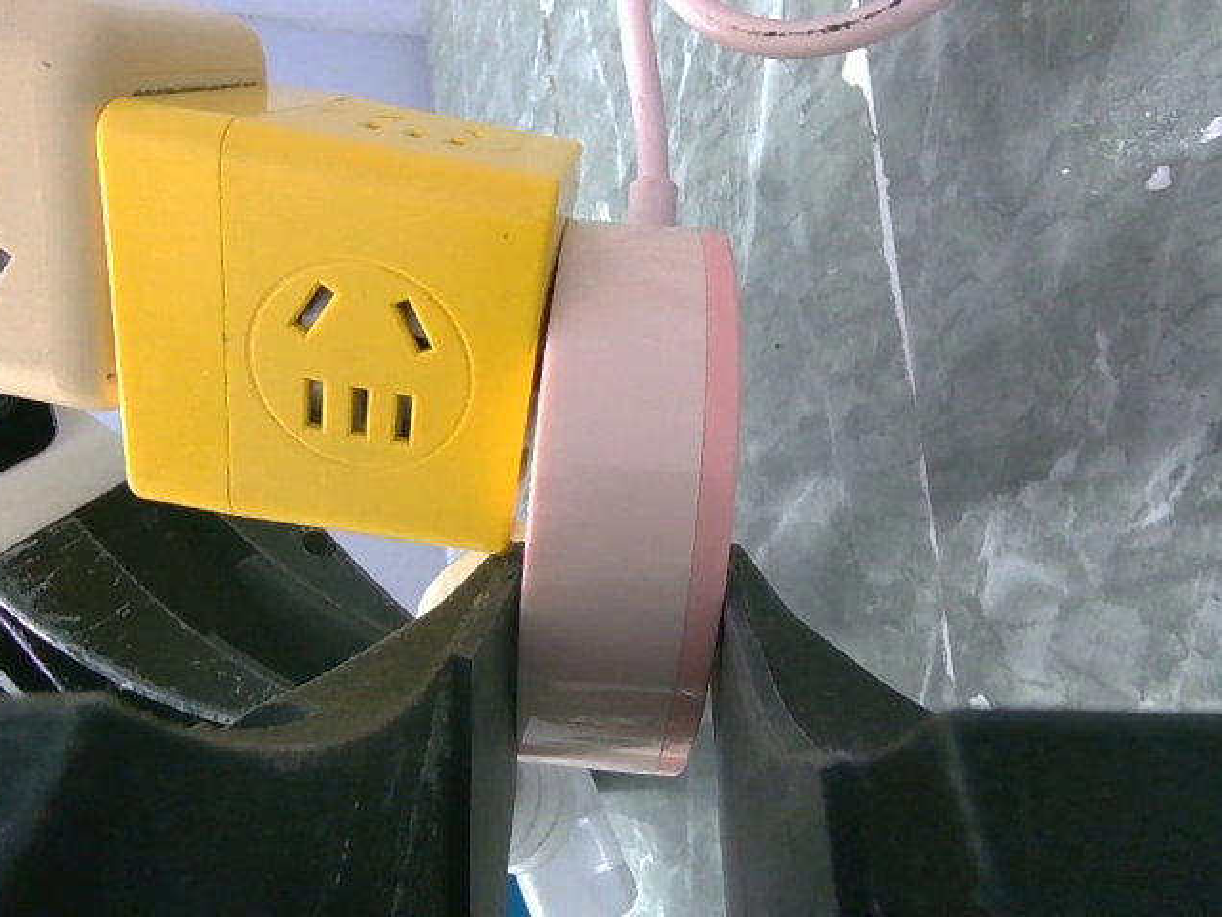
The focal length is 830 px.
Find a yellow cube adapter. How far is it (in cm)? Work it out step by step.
Location: (337, 228)
Opposite edges: (111, 279), (538, 342)
Span in the image = √((538 − 111)² + (342 − 279)²) = 432 px
Physical span ≈ 5.9 cm
Distance from the camera = focal length × physical span / span in the image = 830 × 5.9 / 432 = 11.3 cm
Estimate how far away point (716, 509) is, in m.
0.11
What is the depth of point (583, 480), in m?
0.11
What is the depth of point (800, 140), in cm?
23.3
